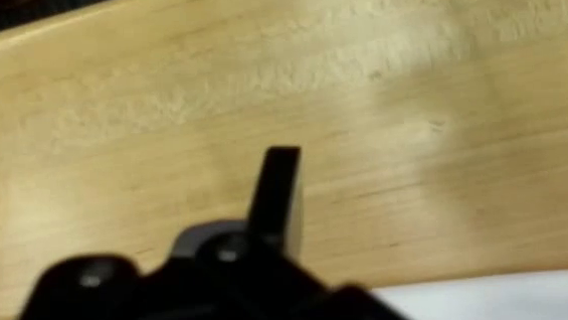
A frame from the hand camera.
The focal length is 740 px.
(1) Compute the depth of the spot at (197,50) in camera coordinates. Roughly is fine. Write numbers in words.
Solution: Twenty-nine centimetres.
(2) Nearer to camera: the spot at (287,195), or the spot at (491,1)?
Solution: The spot at (287,195).
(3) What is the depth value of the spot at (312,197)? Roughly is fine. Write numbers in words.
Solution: Twenty-eight centimetres.
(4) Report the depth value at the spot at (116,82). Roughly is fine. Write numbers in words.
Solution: Thirty centimetres.
